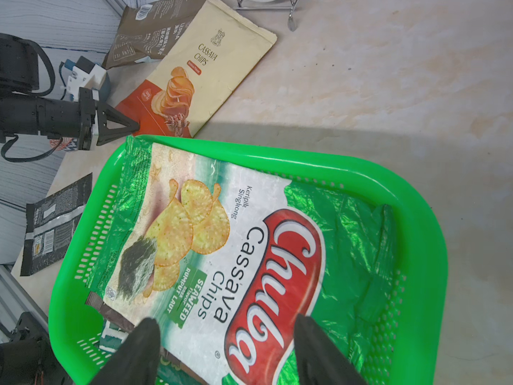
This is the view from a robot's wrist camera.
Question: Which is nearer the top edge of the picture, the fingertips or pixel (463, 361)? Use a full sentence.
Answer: The fingertips are closer to the top edge than pixel (463, 361).

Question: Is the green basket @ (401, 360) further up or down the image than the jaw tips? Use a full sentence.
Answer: In the image, the green basket @ (401, 360) appears further down.

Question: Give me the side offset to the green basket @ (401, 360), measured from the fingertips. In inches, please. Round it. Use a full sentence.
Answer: The TCP must translate sideways to align with the green basket @ (401, 360), by 4 inches to the right.

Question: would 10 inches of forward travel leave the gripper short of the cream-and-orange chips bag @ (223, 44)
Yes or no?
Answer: Yes

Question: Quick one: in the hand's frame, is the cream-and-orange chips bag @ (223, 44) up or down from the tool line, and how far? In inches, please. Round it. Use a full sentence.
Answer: The TCP, moving up or down in the tool frame to center on the cream-and-orange chips bag @ (223, 44), needs to go 4 inches up.

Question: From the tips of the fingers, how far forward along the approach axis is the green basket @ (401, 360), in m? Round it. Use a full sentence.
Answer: Measured along the approach axis, the fingertips are short of the green basket @ (401, 360) by 0.02 metres.

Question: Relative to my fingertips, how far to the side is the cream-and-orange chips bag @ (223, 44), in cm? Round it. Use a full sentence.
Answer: The sideways correction needed to align the end effector with the cream-and-orange chips bag @ (223, 44) is 1 centimetre to the left.

